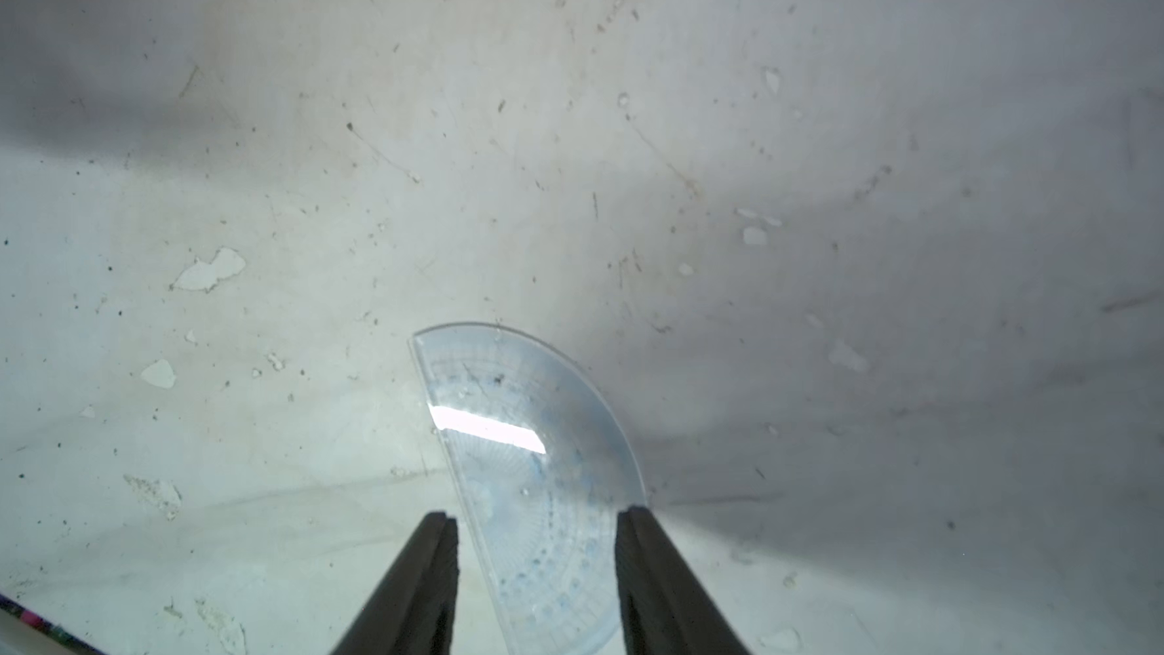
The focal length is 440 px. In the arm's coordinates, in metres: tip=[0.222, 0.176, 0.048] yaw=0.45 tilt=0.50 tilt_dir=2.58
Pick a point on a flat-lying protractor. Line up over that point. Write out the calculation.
Flat-lying protractor: pixel (523, 490)
Where the gripper would land: (570, 460)
Offset right in the picture ≈ -0.014 m
Offset up in the picture ≈ -0.011 m
Picture right, in the arm's axes = (cos(yaw), sin(yaw)) = (cos(0.45), sin(0.45)) = (0.900, 0.435)
Picture up, in the arm's axes = (-sin(yaw), cos(yaw)) = (-0.435, 0.900)
Move = offset right × picture right + offset up × picture up = -0.014 × (0.900, 0.435) + (-0.011) × (-0.435, 0.900) = (-0.008, -0.016) m
New position = tip + move = (0.222, 0.176) + (-0.008, -0.016) = (0.214, 0.160) m
Distance to move = √((-0.008)² + (-0.016)²) = 0.018 m
Already lined up (within 0.02 m)? 0.018 < 0.02, so yes
